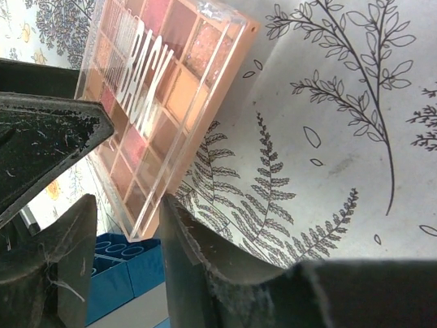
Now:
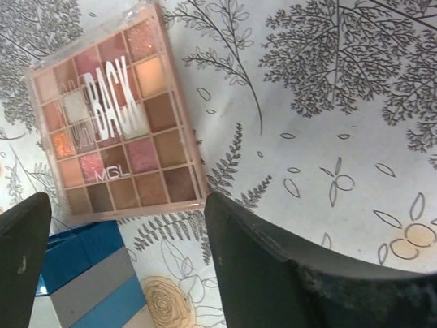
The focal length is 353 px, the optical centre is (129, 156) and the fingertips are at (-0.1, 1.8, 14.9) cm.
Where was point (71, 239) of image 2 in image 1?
[120, 264]
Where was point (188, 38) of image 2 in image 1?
[302, 56]
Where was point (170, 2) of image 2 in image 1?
out of view
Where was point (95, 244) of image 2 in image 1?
[140, 275]
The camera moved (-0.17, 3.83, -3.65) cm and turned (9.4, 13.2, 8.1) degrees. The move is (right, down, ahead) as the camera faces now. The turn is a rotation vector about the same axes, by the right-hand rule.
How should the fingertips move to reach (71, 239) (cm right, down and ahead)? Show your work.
Same point in image 1: (120, 264)
Lens distortion: small
Corrected for the turn = (120, 264) rotated by (-9.4, -13.2, -8.1) degrees = (55, 342)
Shift in y = 342 - 239 = 103 px
Pixels from centre = 342 - 156 = 186 px
Depth = (focal length * move down - pixels from centre * move ahead) / shift = (353 * 3.83 - 186 * (-3.65)) / 103 = (1351.99 - (-678.9)) / 103 = 2030.89 / 103 = 19.7 cm
Right of the camera = (x - centre x) * depth / focal length = (71 - 129) * 19.7 / 353 = -3.2 cm
Down from the camera = (y - centre y) * depth / focal length = (239 - 156) * 19.7 / 353 = 4.6 cm
Offset = (right, down, depth) - fingertips = (-3.2, 4.6, 19.7) - (-0.1, 1.8, 14.9) = (-3.1, 2.8, 4.8) cm
Is that point where the fingertips would close? no
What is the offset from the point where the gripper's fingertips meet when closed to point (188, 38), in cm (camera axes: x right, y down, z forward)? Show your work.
Same point in image 1: (302, 56)
Lens distortion: small
Corrected for the turn = (302, 56) rotated by (-9.4, -13.2, -8.1) degrees = (196, 106)
Shift in y = 106 - 38 = 68 px
Pixels from centre = 106 - 156 = -50 px
Depth = (focal length * move down - pixels from centre * move ahead) / shift = (353 * 3.83 - (-50) * (-3.65)) / 68 = (1351.99 - 182.5) / 68 = 1169.49 / 68 = 17.2 cm
Right of the camera = (x - centre x) * depth / focal length = (188 - 129) * 17.2 / 353 = 2.9 cm
Down from the camera = (y - centre y) * depth / focal length = (38 - 156) * 17.2 / 353 = -5.7 cm
Offset = (right, down, depth) - fingertips = (2.9, -5.7, 17.2) - (-0.1, 1.8, 14.9) = (3.0, -7.5, 2.3) cm
Is that point where the fingertips would close? no
